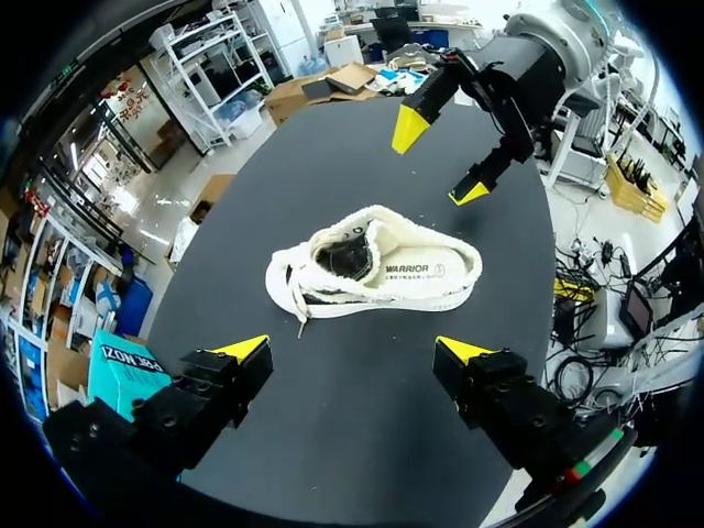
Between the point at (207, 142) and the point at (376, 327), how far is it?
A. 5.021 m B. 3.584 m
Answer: B
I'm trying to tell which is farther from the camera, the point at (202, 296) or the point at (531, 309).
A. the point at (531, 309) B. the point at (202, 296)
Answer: B
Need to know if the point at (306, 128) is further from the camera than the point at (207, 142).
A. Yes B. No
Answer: B
